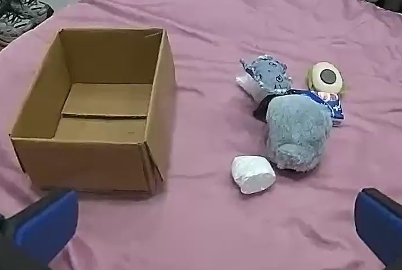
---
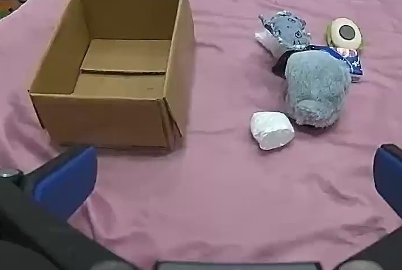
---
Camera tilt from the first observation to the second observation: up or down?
down
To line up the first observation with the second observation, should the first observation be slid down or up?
up
